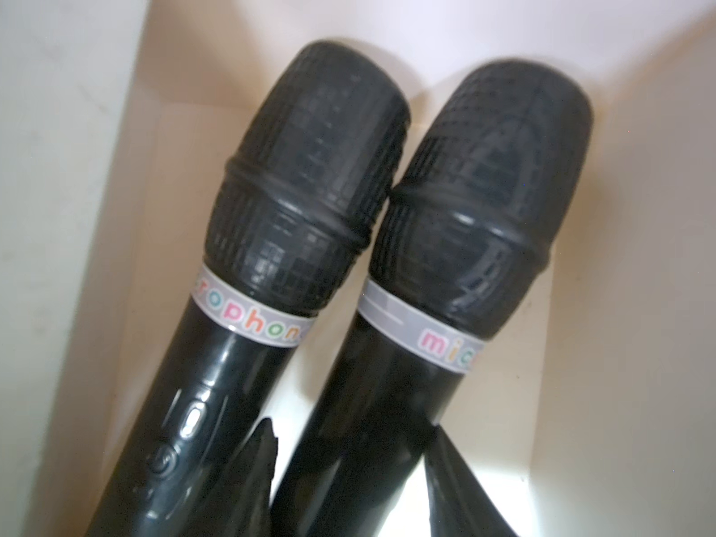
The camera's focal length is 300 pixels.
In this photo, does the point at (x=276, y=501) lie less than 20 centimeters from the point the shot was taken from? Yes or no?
yes
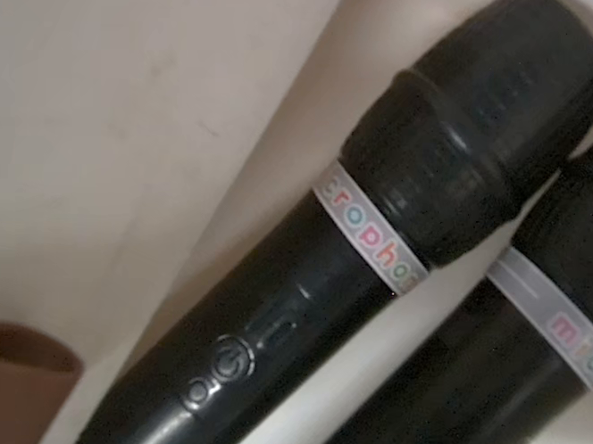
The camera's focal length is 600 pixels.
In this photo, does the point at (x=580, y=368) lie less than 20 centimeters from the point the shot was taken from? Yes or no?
yes
